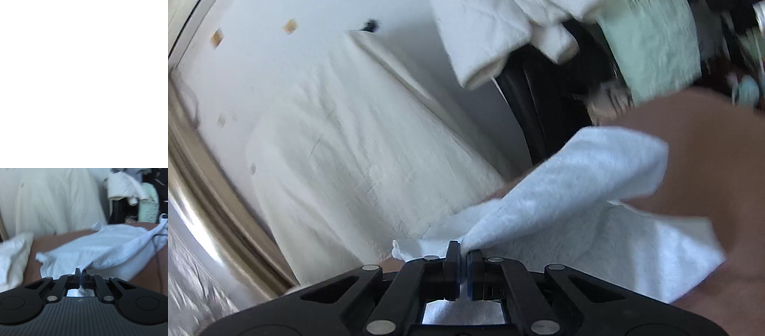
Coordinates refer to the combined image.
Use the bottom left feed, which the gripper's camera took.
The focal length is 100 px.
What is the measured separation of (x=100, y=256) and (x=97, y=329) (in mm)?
140

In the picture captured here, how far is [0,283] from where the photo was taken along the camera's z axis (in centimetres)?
25.2

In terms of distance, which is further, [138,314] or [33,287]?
[33,287]

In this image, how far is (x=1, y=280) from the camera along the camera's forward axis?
10.02 inches

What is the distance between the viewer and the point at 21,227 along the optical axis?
2.462 feet

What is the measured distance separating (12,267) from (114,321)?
44.9 centimetres

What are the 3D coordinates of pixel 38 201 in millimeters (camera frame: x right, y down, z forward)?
(-377, -420, 662)

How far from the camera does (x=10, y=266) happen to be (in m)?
0.320

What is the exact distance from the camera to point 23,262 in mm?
411

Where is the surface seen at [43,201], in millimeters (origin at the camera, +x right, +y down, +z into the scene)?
(-330, -420, 668)

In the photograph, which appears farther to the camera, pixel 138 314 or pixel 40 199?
pixel 40 199

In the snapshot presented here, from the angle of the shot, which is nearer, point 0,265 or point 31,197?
point 0,265

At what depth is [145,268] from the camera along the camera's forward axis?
29.5 cm

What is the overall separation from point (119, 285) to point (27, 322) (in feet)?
0.251

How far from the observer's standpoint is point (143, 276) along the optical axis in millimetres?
273

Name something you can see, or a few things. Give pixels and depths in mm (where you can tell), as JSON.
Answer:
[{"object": "black cable", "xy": [161, 234]}, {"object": "pale blue T-shirt", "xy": [99, 245]}, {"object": "folded white garment", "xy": [3, 261], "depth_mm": 320}, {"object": "cream sheet", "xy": [52, 204], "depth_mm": 689}]

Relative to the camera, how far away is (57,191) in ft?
2.174

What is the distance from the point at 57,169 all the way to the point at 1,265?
85.0 cm
